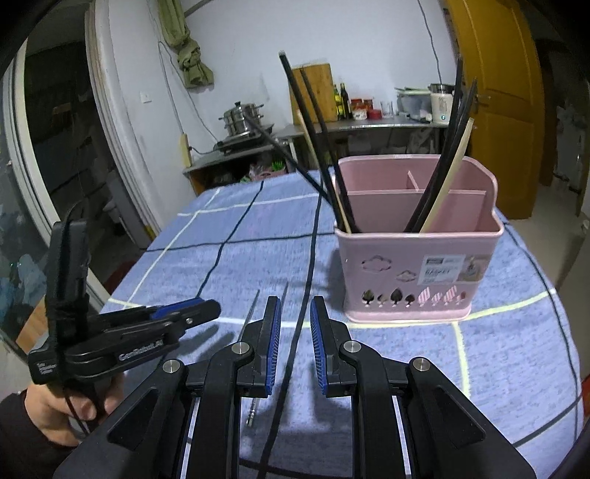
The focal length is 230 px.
Work out how far the point at (346, 233) is from the camera's viewpoint. Give it in meters.
0.16 m
How far does the camera sit from the point at (123, 241)? Give it in meters.
2.34 m
The point at (204, 202) closer than the point at (140, 230)?
yes
Tell me the distance from the camera to the point at (397, 136). Give it in meters.
1.32 m
Say the depth of the point at (230, 157). Give it in meters.
1.23 m
If I'm looking through this camera, how far away is the point at (357, 235)? Give it in meters.
0.16 m
So how far is the point at (123, 241) from the point at (357, 235)? Give it in meters.
3.13 m
Let me check the distance from the point at (230, 157) to the point at (397, 136). Give it in meters.
1.13 m
